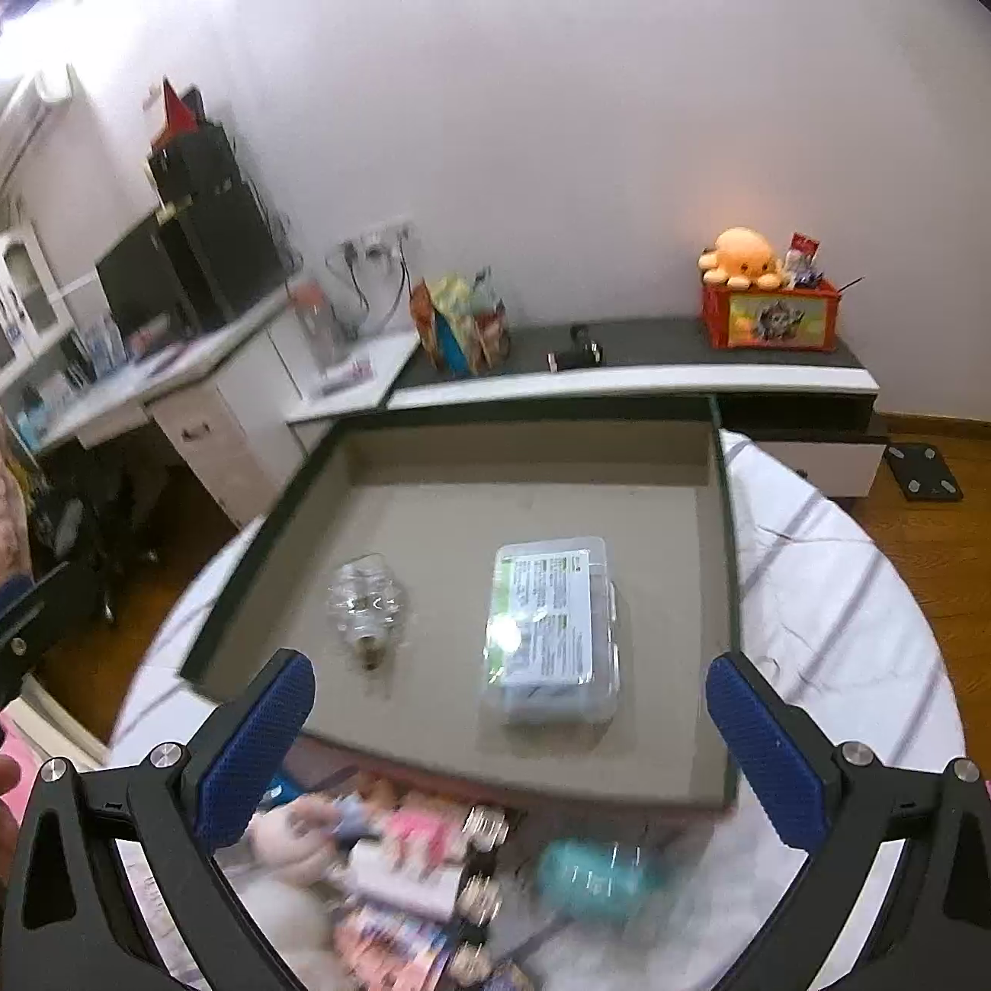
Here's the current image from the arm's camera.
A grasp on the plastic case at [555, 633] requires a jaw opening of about 5.9 centimetres.
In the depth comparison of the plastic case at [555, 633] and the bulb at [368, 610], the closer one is the plastic case.
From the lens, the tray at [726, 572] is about 19.8 centimetres away.
